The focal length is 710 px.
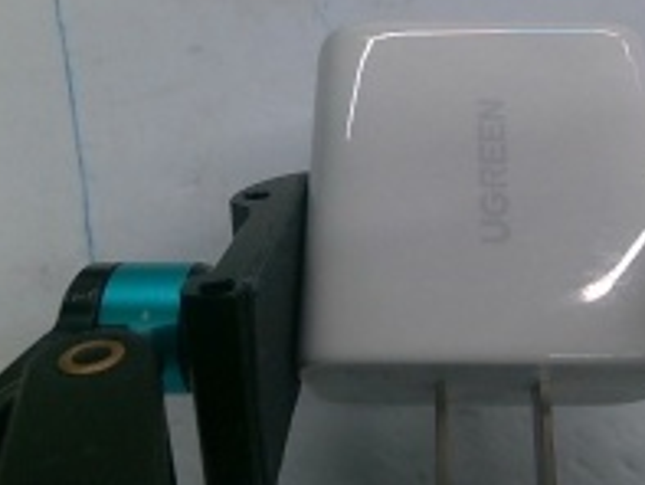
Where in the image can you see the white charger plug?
(496, 214)

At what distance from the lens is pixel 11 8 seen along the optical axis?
160 mm

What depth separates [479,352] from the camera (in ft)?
0.236

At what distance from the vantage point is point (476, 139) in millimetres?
79

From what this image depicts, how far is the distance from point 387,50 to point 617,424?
71 mm

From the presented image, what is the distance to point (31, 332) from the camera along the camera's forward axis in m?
0.127

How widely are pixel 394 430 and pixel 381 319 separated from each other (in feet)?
0.149

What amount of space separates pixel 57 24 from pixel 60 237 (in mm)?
51

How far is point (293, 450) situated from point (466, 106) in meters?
0.063

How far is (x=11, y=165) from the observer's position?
0.142 metres

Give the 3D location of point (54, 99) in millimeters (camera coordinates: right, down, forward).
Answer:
(-52, -28, 148)

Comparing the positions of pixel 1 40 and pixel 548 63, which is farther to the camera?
pixel 1 40

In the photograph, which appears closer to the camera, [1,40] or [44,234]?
[44,234]

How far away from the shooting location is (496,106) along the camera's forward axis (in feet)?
0.264

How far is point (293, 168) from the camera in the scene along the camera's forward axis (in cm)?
13.7

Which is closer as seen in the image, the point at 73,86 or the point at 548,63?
the point at 548,63

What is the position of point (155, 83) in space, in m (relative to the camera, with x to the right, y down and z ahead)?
(-0.033, -0.032, 0.149)

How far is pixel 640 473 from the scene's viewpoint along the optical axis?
0.108 meters
